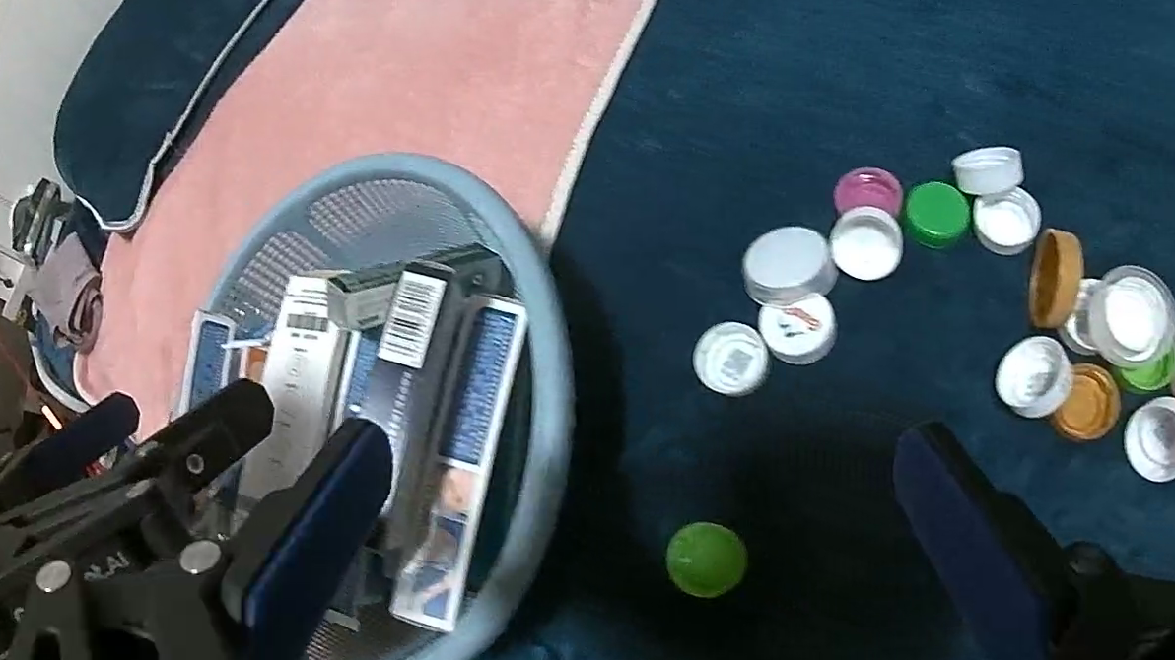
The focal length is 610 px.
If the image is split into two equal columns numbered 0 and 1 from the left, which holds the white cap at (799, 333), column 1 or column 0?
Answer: Column 1
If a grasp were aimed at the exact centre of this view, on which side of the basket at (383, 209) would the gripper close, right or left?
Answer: Right
